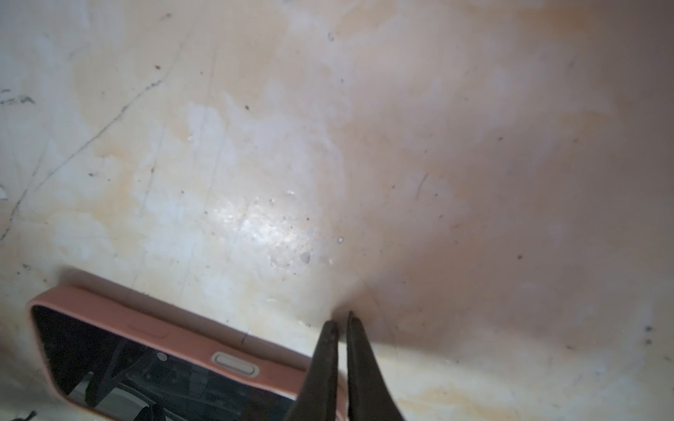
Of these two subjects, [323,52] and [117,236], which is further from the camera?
[117,236]

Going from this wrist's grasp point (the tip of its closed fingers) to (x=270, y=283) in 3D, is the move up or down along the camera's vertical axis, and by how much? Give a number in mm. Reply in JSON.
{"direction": "up", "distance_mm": 21}

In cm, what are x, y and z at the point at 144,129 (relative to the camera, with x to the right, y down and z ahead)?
(-6.9, -2.5, 8.2)

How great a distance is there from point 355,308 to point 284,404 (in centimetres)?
5.6

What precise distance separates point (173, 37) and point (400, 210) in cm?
8.7

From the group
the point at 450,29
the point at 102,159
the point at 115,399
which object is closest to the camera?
the point at 450,29

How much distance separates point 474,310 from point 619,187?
5.4cm

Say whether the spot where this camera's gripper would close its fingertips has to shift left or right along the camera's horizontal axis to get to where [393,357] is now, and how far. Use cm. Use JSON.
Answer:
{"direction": "right", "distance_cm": 2.3}

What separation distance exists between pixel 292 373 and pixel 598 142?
132mm

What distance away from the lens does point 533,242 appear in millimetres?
75

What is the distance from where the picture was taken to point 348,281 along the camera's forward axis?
0.09m

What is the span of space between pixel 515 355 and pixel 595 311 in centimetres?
2.9

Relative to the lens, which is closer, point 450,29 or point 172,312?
point 450,29

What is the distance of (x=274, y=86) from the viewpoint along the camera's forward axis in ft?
0.23

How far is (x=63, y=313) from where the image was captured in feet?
0.33

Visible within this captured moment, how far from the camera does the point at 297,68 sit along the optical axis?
0.07 meters

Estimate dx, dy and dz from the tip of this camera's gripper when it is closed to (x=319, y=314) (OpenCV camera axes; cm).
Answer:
(-0.8, -0.9, 0.2)

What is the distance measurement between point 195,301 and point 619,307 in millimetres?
159

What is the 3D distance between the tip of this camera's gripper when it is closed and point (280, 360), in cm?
3.4

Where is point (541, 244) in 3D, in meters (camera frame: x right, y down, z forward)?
(0.063, 0.011, 0.074)

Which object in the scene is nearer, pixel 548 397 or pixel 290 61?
pixel 290 61

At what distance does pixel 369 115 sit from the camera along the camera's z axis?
0.231 ft

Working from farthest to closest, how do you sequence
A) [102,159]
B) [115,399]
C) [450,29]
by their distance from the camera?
[115,399] → [102,159] → [450,29]

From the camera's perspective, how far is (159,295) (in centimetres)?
10.6

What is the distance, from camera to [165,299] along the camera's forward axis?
0.11 m

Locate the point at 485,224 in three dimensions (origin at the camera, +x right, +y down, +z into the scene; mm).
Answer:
(46, 6, 75)

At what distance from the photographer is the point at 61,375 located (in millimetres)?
113
